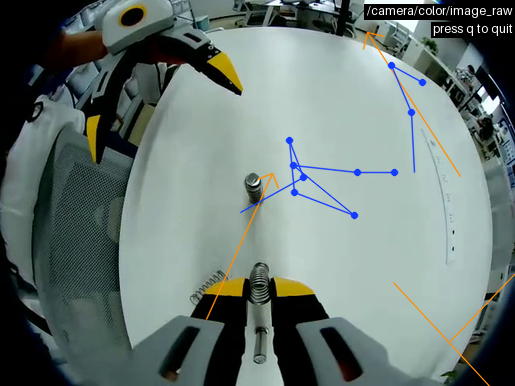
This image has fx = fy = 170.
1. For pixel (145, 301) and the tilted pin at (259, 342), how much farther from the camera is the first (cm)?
about 3.7 centimetres
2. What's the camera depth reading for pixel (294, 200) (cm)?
about 19.4 centimetres
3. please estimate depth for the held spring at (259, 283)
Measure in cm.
about 10.5 centimetres
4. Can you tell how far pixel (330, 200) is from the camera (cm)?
about 19.2 centimetres
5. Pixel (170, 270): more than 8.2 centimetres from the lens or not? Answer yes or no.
yes
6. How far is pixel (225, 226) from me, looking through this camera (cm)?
about 18.9 centimetres
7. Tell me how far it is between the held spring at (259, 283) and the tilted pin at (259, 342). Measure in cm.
about 9.0 centimetres
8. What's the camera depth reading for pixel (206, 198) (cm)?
about 19.8 centimetres
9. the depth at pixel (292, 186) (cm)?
about 19.8 centimetres
